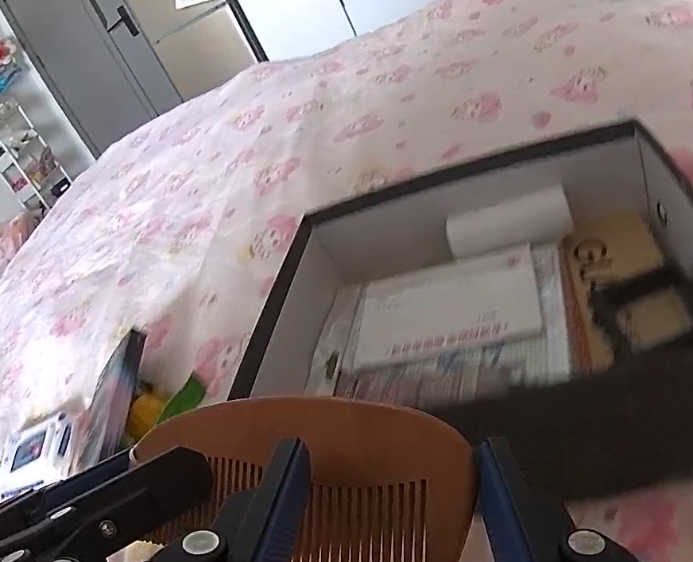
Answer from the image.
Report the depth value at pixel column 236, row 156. about 34.9 inches
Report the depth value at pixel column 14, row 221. about 82.7 inches
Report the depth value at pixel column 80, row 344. about 24.4 inches
